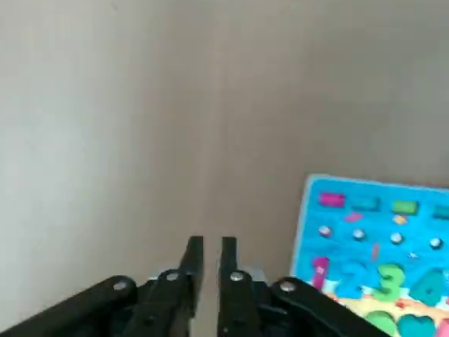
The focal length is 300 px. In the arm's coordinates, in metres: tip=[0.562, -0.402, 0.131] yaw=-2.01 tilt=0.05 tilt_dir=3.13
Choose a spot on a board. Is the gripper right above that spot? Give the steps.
Board: pixel (387, 249)
Where the gripper would land: (220, 184)
Gap right in the picture ≈ 0.163 m
Gap up in the picture ≈ -0.064 m
Picture right, in the arm's axes = (cos(yaw), sin(yaw)) = (cos(-2.01), sin(-2.01)) = (-0.425, -0.905)
Picture up, in the arm's axes = (-sin(yaw), cos(yaw)) = (0.905, -0.425)
Move = gap right × picture right + gap up × picture up = 0.163 × (-0.425, -0.905) + (-0.064) × (0.905, -0.425) = (-0.127, -0.120) m
Target = tip + move = (0.562, -0.402) + (-0.127, -0.120) = (0.435, -0.522) m
Distance to move = √((-0.127)² + (-0.120)²) = 0.175 m
Lined up (within 0.02 m)? 0.175 ≥ 0.02, so no
